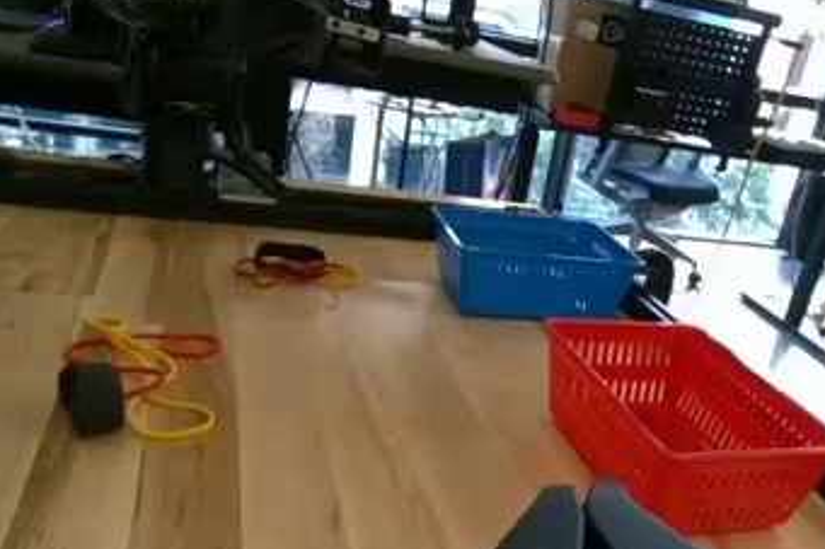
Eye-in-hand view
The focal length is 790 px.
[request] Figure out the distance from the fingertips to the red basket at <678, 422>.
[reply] Approximately 40.3 cm
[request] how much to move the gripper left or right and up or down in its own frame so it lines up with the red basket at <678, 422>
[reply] 9.3 cm right; 14.2 cm down
